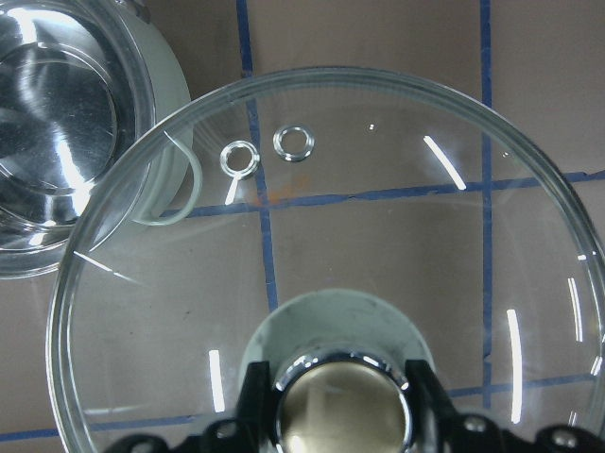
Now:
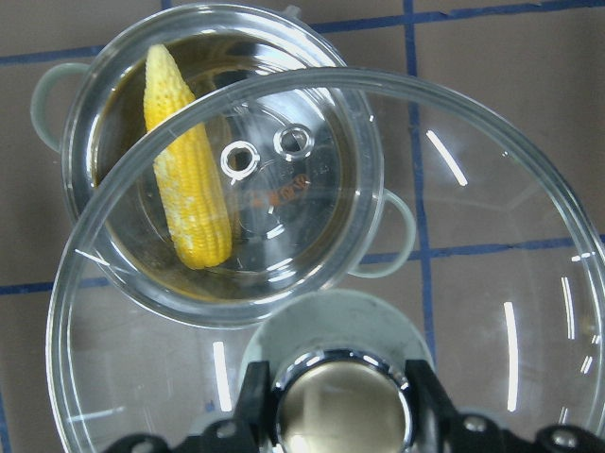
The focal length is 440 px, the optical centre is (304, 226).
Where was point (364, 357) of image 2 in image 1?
moved
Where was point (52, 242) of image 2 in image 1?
out of view
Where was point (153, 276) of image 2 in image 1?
out of view
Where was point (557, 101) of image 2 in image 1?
[393, 46]
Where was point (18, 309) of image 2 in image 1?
out of view
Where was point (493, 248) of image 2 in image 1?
[332, 199]
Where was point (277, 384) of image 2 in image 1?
moved
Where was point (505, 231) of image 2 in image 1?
[343, 182]
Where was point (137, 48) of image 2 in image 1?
out of view
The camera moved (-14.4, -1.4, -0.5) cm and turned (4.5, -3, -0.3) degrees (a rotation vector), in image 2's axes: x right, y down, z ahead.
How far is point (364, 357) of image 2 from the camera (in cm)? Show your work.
Same point in image 1: it moved, so can't triangulate
Depth ~ 13.5 cm
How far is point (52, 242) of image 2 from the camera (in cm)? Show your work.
Same point in image 1: out of view, so can't triangulate
Depth ~ 46.8 cm
